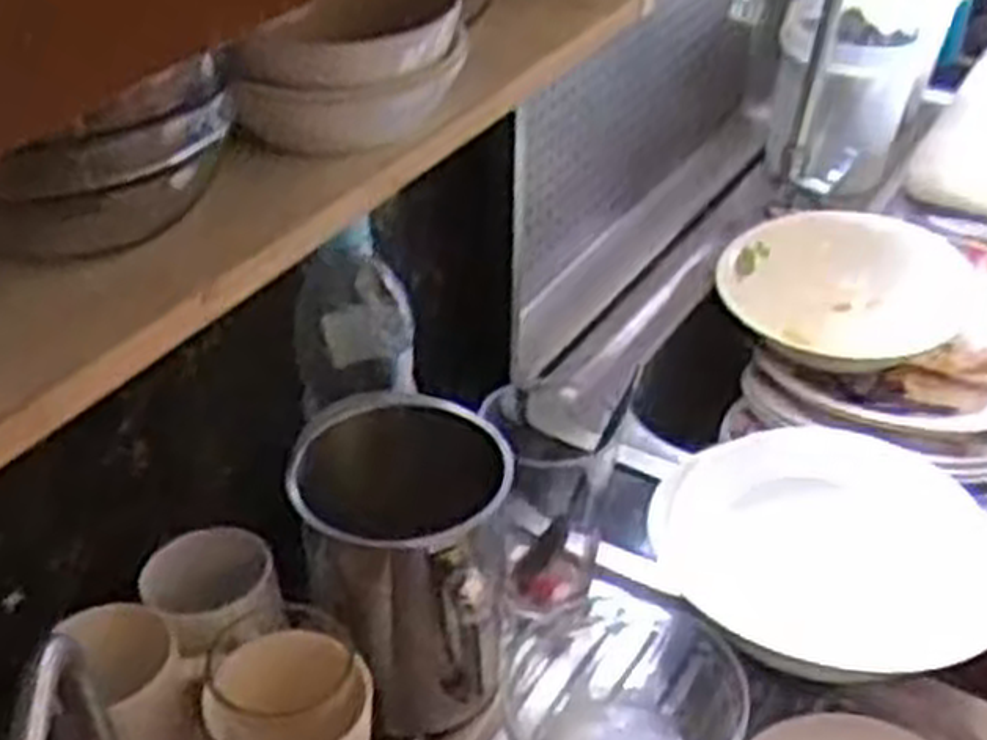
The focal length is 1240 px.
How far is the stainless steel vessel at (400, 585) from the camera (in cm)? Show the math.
Edges: (413, 392), (384, 737)
Physical span ~ 20.1 cm
Apparent span = sqrt((413 - 384)**2 + (737 - 392)**2) = 346 px
Distance = focal length * physical span / apparent span = 1240 * 20.1 / 346 = 72.0 cm
